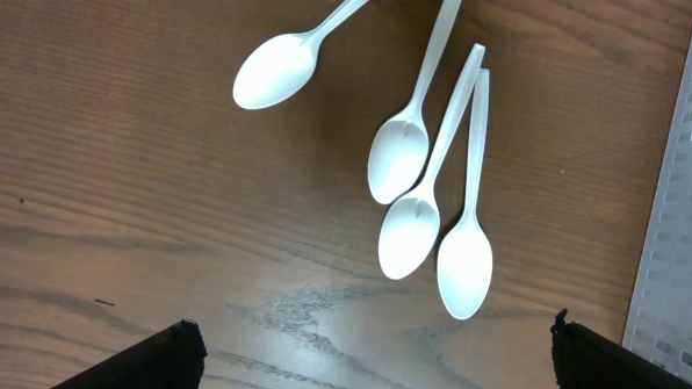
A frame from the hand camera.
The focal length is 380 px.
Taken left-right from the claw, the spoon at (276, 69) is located 6 centimetres to the left.
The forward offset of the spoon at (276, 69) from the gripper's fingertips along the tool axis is 19 centimetres.
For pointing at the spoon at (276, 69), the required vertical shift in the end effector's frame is up.
